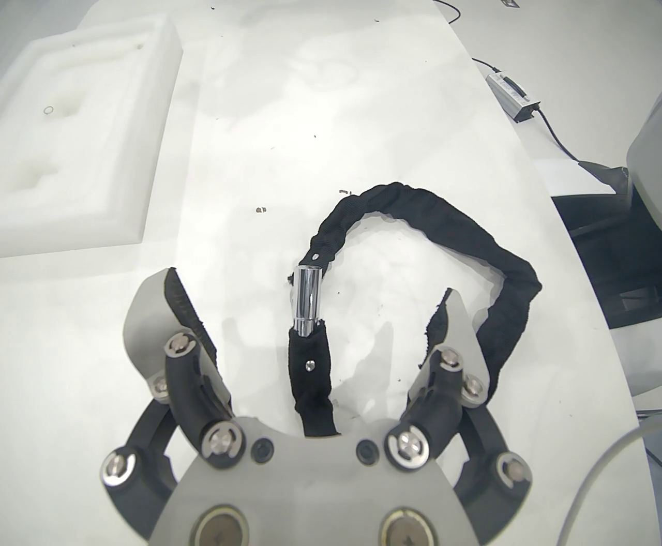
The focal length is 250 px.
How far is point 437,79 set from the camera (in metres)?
0.30

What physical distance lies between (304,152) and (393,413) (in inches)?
9.83

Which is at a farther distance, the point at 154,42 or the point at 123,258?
the point at 154,42

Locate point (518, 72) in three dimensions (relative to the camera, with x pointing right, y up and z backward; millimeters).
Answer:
(1148, 1168, -1276)

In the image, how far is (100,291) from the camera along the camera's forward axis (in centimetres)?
20.0

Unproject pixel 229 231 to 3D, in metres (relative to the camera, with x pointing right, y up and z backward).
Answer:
(-0.078, 0.042, -0.222)

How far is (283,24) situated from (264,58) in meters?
0.09

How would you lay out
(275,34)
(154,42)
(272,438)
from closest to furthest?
1. (272,438)
2. (154,42)
3. (275,34)

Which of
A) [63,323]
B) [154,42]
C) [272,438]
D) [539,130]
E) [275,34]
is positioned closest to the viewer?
[272,438]

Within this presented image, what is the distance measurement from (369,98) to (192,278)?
279 mm

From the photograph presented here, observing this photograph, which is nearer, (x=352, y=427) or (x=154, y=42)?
(x=352, y=427)

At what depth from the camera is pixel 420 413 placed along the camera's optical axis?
0.07 meters

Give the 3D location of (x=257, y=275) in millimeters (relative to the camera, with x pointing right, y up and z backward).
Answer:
(-50, 2, -208)

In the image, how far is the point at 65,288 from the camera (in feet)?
0.66

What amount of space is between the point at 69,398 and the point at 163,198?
0.18 m

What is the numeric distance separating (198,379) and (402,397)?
15.4cm

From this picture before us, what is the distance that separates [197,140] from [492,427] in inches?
12.72

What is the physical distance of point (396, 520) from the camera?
0.05 m

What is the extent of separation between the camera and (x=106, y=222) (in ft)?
0.60

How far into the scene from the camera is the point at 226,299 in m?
0.20

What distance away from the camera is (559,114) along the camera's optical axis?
117.1cm

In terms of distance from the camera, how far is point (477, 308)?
0.20 meters

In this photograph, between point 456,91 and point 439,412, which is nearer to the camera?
point 439,412
